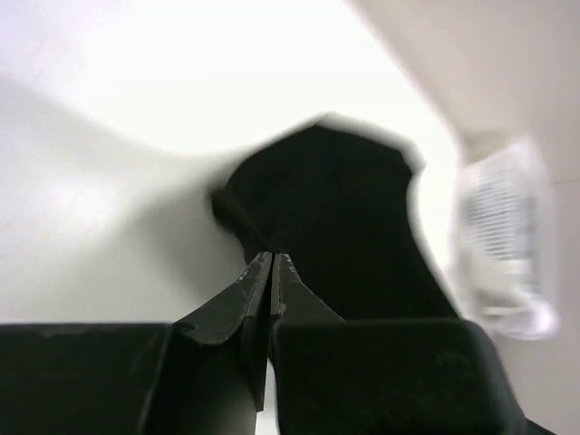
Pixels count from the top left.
- pixel <117, 96> camera distance: 28 cm
- lens-to-pixel <322, 192> distance: 41 cm
- distance camera to pixel <176, 314>: 30 cm
- depth reading for pixel <245, 372>: 6 cm
- depth of pixel <292, 98>: 42 cm
- pixel <314, 168> depth: 42 cm
- depth of pixel <240, 421>: 7 cm
- pixel <322, 192> ↔ pixel <176, 314> distance: 21 cm
